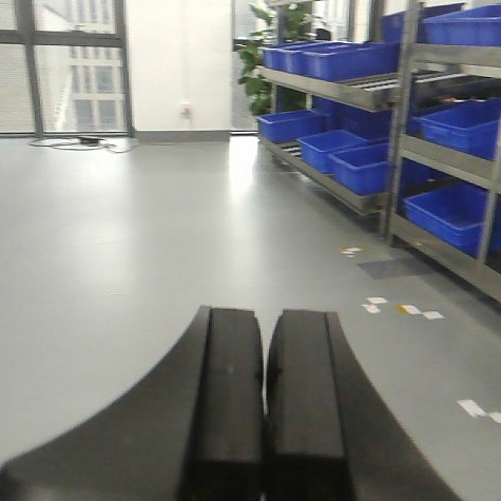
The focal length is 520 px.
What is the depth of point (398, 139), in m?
2.44
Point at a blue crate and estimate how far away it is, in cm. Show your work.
Location: (334, 137)
Opposite edges: (302, 159), (367, 143)
Size in pixels = sqrt((367 - 302)**2 + (159 - 143)**2) = 67 px
Actual size ~ 43.5 cm
Distance = focal length * actual size / size in pixels = 520 * 43.5 / 67 = 337.6 cm
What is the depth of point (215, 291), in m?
2.08
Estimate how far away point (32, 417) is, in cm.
140.5
